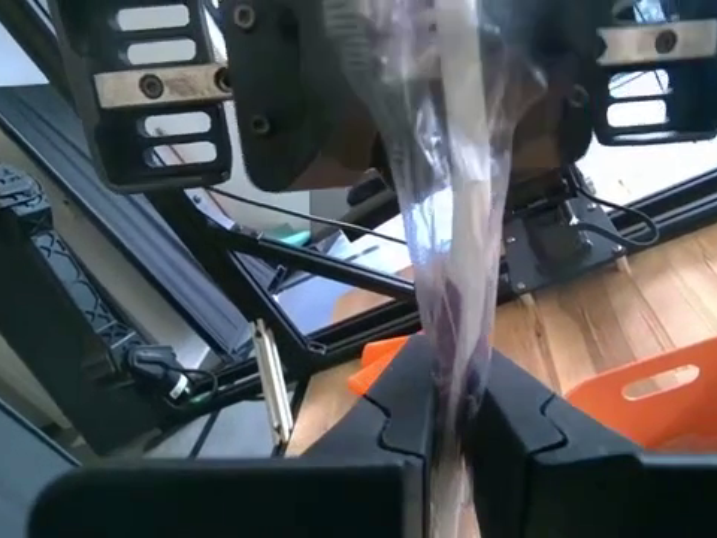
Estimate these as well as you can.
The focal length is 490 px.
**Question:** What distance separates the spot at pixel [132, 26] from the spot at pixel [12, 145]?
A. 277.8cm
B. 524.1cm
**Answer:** A

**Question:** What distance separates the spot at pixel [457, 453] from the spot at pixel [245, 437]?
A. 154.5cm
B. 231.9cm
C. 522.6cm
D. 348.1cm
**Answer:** B

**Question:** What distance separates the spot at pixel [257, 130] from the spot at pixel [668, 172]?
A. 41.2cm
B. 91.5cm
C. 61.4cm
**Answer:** C

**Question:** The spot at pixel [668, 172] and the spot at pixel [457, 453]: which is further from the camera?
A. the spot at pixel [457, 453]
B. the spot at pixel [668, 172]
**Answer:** B

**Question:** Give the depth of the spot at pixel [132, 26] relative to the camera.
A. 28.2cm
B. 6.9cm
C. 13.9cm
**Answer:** C

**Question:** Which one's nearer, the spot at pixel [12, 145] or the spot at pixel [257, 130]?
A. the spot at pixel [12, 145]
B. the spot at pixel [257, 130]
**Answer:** B

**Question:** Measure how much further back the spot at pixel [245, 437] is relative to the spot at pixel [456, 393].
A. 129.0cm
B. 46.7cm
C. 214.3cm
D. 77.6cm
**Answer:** C

